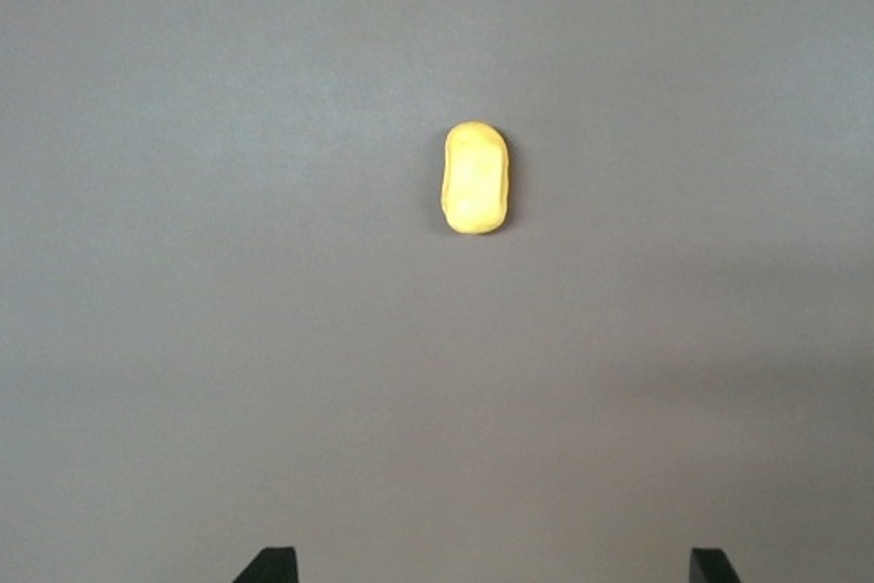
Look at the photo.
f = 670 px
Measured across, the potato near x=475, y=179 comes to 6 centimetres.
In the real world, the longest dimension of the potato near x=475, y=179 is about 9 centimetres.
